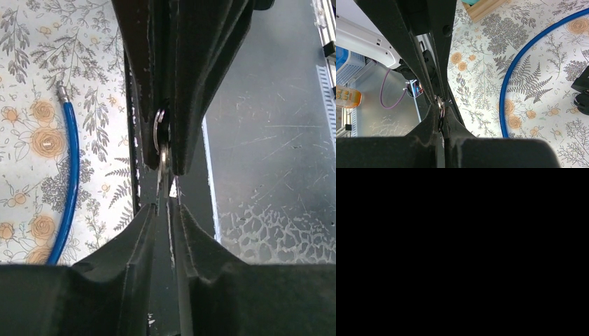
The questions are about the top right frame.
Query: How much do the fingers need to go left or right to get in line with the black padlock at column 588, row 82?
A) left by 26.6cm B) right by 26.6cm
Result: B)
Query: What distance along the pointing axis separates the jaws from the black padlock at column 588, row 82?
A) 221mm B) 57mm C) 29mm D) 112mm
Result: D)
